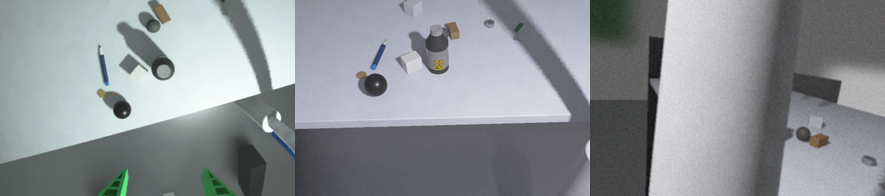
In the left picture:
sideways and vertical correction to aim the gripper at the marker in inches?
Go 6.3 inches to the left and 2.0 inches up.
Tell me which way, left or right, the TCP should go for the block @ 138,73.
Left.
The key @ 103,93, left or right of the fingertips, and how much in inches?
About 6.8 inches to the left, I think.
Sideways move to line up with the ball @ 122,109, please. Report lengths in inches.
4.1 inches to the left, approximately.
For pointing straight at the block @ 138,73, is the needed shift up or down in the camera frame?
Up, in the camera frame.
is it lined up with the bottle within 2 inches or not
no
